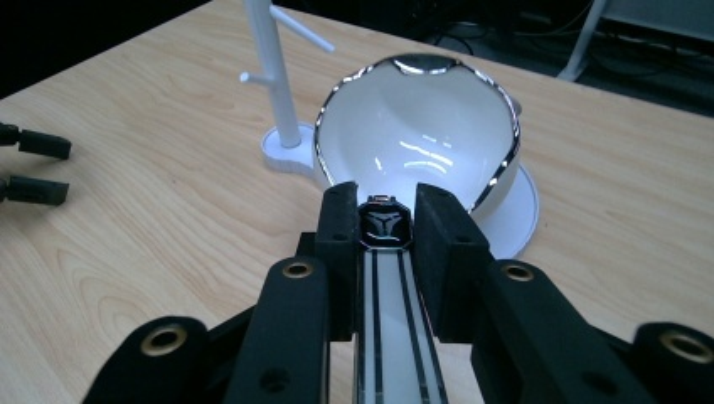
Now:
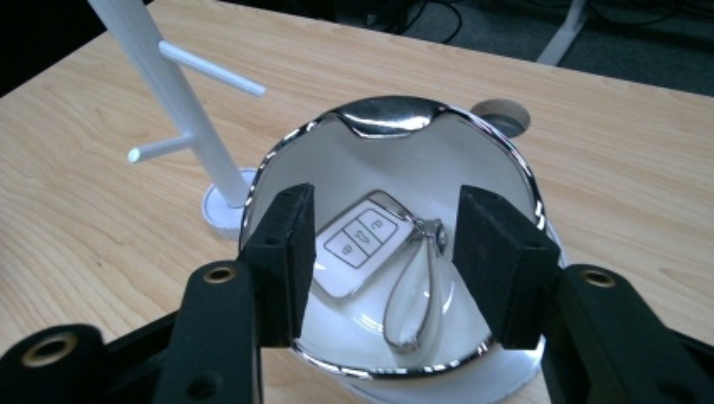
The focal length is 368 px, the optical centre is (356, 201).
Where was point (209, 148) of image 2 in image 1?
[282, 92]
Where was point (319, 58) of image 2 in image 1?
[355, 53]
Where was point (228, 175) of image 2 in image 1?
[289, 121]
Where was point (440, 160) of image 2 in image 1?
[452, 110]
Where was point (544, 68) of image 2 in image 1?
[536, 76]
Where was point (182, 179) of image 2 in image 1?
[242, 129]
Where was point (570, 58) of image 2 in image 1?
hidden
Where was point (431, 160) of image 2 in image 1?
[446, 110]
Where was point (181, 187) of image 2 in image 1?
[240, 134]
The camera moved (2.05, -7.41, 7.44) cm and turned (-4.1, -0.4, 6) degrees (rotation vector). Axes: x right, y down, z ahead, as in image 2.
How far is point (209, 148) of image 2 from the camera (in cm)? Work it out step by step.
In image 1: (282, 92)
Lens distortion: small
Corrected for the turn = (282, 92) rotated by (4.1, 0.4, -6) degrees = (270, 71)
Disparity in y = 71 - 148 = -77 px
Pixels from centre = 71 - 201 = -130 px
Depth = (focal length * move down - pixels from centre * move ahead) / disparity = (368 * (-7.41) - (-130) * 7.44) / (-77) = (-2726.88 - (-967.2)) / (-77) = -1759.68 / (-77) = 22.9 cm
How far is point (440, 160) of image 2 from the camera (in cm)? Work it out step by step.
In image 1: (452, 110)
Lens distortion: small
Corrected for the turn = (452, 110) rotated by (4.1, 0.4, -6) degrees = (445, 71)
Disparity in y = 71 - 160 = -89 px
Pixels from centre = 71 - 201 = -130 px
Depth = (focal length * move down - pixels from centre * move ahead) / disparity = (368 * (-7.41) - (-130) * 7.44) / (-89) = (-2726.88 - (-967.2)) / (-89) = -1759.68 / (-89) = 19.8 cm
